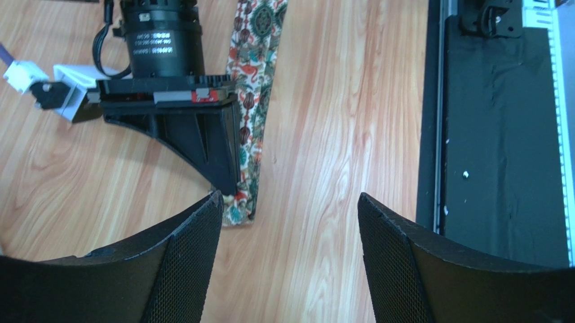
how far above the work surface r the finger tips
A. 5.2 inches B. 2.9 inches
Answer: A
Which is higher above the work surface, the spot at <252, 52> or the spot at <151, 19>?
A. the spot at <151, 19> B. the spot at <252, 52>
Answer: A
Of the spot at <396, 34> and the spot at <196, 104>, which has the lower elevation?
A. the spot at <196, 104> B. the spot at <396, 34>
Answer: B
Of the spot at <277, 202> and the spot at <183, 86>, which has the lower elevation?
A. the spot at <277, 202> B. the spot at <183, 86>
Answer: A
